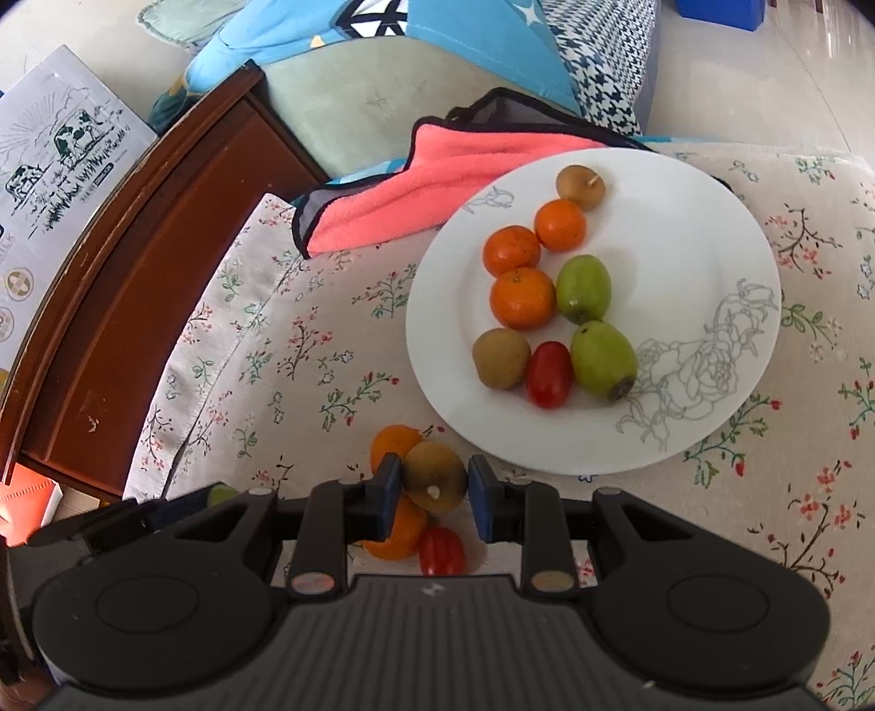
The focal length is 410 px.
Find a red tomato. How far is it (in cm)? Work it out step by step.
Pixel: (548, 373)
Opposite edges: (539, 406), (560, 343)
Apparent span = √((560 - 539)² + (406 - 343)²) = 66 px
Physical span ≈ 3.0 cm
Distance = focal length · physical span / apparent span = 410 · 3.0 / 66 = 18.6 cm
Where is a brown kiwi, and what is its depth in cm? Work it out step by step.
Pixel: (436, 479)
Opposite edges: (412, 499), (456, 455)
Apparent span = √((456 - 412)² + (499 - 455)²) = 62 px
Physical span ≈ 2.2 cm
Distance = focal length · physical span / apparent span = 410 · 2.2 / 62 = 14.5 cm
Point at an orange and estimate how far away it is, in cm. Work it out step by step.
Pixel: (524, 295)
Opposite edges: (489, 298), (555, 298)
Apparent span = 555 - 489 = 66 px
Physical span ≈ 3.3 cm
Distance = focal length · physical span / apparent span = 410 · 3.3 / 66 = 20.5 cm
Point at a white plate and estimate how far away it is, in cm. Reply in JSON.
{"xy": [684, 252], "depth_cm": 17.6}
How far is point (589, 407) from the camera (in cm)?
16.7
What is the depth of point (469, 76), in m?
0.268
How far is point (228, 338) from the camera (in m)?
0.352
